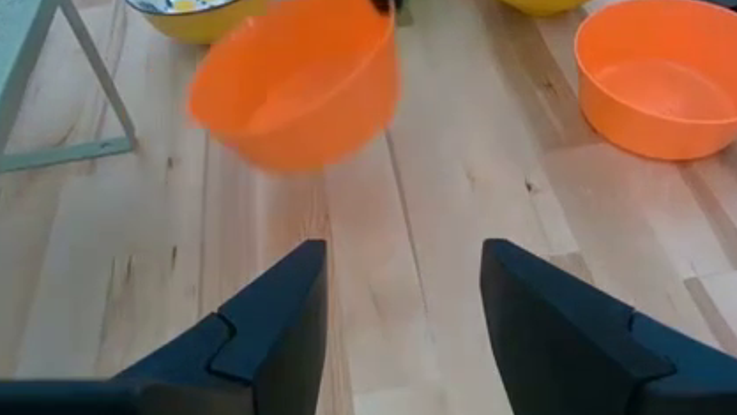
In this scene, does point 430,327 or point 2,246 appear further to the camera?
point 2,246

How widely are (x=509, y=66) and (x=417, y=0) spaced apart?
109 millimetres

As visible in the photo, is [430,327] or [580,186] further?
[580,186]

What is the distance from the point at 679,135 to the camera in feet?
1.047

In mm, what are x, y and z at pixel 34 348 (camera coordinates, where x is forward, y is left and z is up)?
(308, 180, -76)

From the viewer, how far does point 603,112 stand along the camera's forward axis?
0.341 m

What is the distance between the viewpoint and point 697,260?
308 millimetres

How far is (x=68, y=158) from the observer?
0.390 meters

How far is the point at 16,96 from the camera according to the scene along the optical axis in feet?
0.789

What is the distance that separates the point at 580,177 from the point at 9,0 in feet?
1.070

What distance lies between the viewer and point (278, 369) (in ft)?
0.227

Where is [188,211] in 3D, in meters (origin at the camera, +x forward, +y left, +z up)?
(0.355, 0.112, -0.002)

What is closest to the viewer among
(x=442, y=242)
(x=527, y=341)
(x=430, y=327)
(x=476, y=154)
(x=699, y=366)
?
(x=699, y=366)

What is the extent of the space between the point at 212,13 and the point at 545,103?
0.246 metres

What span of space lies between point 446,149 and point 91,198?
9.15 inches

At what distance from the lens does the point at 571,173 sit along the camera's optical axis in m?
0.348

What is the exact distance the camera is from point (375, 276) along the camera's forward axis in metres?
0.318

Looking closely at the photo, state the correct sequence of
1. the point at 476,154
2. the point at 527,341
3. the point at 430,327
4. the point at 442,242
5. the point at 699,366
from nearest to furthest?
the point at 699,366
the point at 527,341
the point at 430,327
the point at 442,242
the point at 476,154

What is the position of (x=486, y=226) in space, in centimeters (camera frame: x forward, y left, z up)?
(33.1, -6.8, -1.1)

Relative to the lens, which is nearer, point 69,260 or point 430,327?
point 430,327

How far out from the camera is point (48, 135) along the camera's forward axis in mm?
407

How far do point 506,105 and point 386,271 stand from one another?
0.151m

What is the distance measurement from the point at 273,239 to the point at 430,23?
8.85 inches
